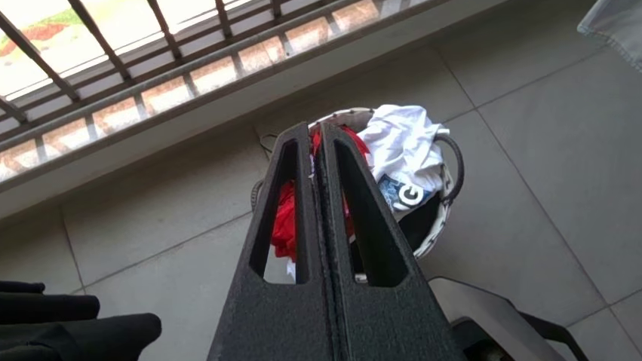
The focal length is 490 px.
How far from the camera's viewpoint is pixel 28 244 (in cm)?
136.6

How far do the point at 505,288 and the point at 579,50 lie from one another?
0.760m

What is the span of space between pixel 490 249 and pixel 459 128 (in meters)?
0.354

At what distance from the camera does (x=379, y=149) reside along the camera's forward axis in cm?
107.3

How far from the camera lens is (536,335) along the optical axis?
1065 mm

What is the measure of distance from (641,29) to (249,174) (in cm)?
97.4

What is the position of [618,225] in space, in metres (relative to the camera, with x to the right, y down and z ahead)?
(0.785, 0.118, 1.396)

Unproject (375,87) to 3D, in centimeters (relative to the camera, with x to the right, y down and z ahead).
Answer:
(15.8, -28.5, 151.0)

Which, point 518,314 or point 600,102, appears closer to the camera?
point 518,314

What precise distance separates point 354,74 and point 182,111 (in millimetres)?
564

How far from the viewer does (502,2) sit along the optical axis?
5.035 ft

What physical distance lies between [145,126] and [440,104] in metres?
0.854

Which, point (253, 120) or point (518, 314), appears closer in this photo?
point (518, 314)

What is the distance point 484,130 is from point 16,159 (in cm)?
126.7

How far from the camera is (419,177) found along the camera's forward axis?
1038 mm

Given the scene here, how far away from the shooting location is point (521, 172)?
143.4cm

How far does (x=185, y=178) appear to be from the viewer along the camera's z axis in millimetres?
1434

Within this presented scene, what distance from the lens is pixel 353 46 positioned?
1.359 metres

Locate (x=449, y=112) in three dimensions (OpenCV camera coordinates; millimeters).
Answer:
(370, -202, 1484)

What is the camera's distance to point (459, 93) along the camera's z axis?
4.930 ft

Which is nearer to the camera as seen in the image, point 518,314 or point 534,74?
point 518,314
